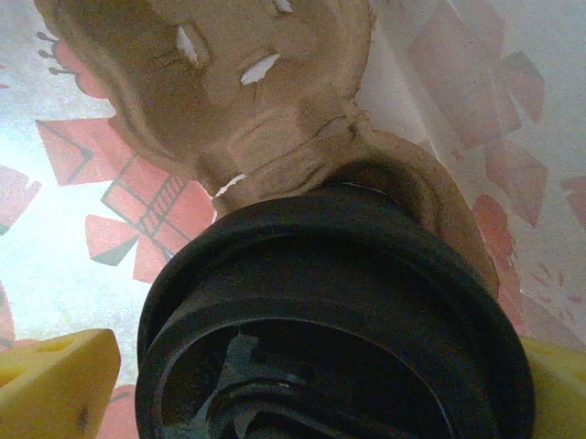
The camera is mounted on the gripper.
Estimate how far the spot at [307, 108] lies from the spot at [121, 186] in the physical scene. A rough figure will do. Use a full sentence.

The spot at [121, 186] and the spot at [307, 108] are 77 mm apart.

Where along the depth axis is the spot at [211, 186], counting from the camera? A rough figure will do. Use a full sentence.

From the lens, the spot at [211, 186] is about 156 mm away.

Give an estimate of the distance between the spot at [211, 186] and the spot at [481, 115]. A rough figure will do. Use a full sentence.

In the real scene, the spot at [211, 186] and the spot at [481, 115] are separated by 126 mm, point to point.

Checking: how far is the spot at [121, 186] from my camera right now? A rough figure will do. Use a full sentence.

The spot at [121, 186] is at a depth of 138 mm.

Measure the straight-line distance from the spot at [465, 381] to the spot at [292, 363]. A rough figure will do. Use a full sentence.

Measured in 3D, the distance from the spot at [465, 381] to the spot at [292, 363] is 32 mm.

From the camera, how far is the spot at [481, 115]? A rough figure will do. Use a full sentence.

Measured from the camera, the spot at [481, 115] is 163 mm away.

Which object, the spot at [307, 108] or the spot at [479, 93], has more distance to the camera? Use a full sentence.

Given the spot at [307, 108] and the spot at [479, 93], the farther one from the lens is the spot at [479, 93].

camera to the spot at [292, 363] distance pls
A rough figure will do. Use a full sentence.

Seen from the camera, the spot at [292, 363] lies at a depth of 74 mm.

